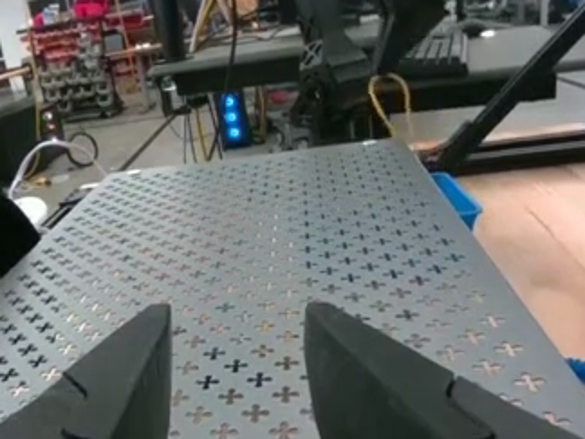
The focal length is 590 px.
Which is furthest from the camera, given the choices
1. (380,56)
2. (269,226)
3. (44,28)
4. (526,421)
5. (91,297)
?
(44,28)

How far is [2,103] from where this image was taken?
4.858 m

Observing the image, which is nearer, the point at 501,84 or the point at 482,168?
the point at 482,168

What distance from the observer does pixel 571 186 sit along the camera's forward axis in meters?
0.683

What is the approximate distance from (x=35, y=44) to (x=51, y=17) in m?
0.266

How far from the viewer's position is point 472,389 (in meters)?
0.076

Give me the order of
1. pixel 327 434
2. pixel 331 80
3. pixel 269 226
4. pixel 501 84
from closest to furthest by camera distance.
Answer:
pixel 327 434
pixel 269 226
pixel 331 80
pixel 501 84

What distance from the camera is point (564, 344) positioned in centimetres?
41.2

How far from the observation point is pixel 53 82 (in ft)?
15.954

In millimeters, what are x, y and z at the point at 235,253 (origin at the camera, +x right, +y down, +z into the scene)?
(-25, 15, 254)

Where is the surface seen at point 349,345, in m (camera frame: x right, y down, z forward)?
(0.008, 0.019, 0.089)

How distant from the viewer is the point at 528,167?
0.755 meters

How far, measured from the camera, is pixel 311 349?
0.338 ft

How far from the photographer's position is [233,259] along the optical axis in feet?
0.816

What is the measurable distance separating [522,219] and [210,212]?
404 mm

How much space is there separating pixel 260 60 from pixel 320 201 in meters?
0.881

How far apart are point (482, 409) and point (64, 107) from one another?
543.5cm

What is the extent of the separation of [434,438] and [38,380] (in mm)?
171

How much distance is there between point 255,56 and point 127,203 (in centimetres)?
83.9

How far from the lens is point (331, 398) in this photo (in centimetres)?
9.4

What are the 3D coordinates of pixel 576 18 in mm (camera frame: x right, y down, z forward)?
(307, -221, 706)

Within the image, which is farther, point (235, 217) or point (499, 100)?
point (499, 100)

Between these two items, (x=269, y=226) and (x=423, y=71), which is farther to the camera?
(x=423, y=71)
